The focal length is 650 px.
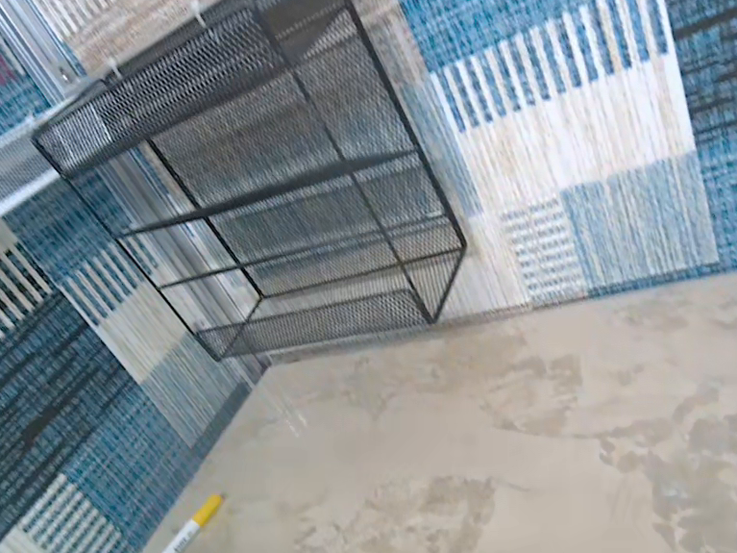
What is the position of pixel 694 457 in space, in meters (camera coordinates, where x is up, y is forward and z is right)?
(-0.124, 0.451, 0.241)

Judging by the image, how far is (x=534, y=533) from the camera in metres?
0.468

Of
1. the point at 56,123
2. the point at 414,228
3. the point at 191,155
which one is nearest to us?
the point at 56,123

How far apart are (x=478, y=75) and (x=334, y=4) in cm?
14.5

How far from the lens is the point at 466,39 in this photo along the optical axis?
0.641m

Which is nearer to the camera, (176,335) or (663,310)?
(663,310)

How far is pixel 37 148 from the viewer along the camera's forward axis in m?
0.698

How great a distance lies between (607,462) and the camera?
1.602 ft

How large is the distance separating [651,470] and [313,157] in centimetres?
47.7

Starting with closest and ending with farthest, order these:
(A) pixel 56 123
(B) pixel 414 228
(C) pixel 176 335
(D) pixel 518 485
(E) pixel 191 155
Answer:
1. (D) pixel 518 485
2. (A) pixel 56 123
3. (B) pixel 414 228
4. (E) pixel 191 155
5. (C) pixel 176 335

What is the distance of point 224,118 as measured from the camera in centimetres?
77.9

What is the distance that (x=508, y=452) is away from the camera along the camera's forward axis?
0.552m

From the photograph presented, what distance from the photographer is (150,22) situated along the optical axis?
0.762 metres

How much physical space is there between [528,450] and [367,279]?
32.7 cm

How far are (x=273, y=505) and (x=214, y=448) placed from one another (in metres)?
0.187

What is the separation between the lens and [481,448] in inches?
22.58

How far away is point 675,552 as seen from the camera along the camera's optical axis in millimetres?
397

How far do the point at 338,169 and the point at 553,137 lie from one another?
0.759 ft

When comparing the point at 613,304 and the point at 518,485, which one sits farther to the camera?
the point at 613,304

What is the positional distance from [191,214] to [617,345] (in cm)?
48.9

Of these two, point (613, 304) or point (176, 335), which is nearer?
point (613, 304)

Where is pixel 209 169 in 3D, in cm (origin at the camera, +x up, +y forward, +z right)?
(11.3, 82.6, -18.8)

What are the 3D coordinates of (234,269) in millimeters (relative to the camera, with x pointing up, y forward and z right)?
(2, 898, -176)
